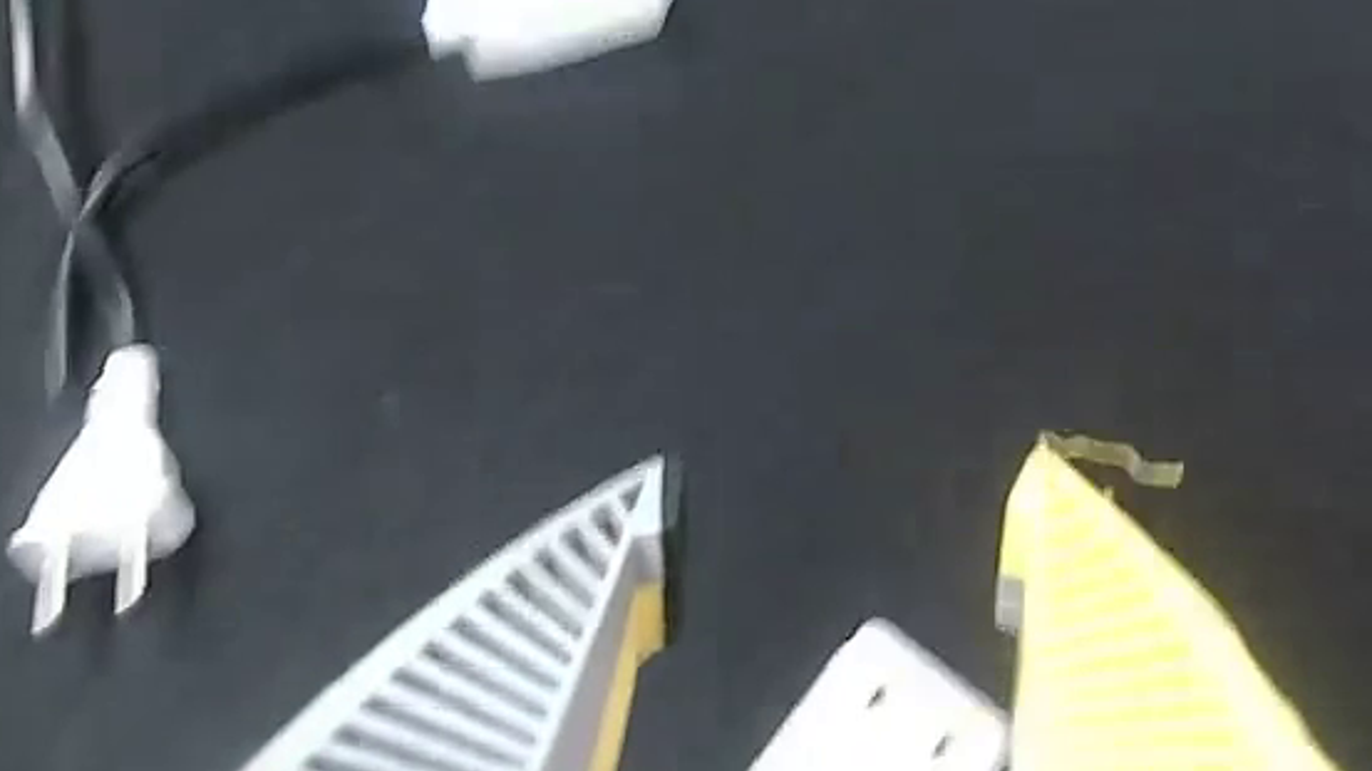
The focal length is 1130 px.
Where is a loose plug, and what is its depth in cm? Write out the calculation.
Location: (100, 509)
Edge pixels: (53, 469), (184, 540)
Span in the image = √((184 - 53)² + (540 - 469)²) = 149 px
Physical span ≈ 2.6 cm
Depth = focal length × physical span / span in the image = 1130 × 2.6 / 149 = 19.7 cm
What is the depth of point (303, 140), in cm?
25.9
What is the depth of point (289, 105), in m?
0.265
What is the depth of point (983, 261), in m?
0.256
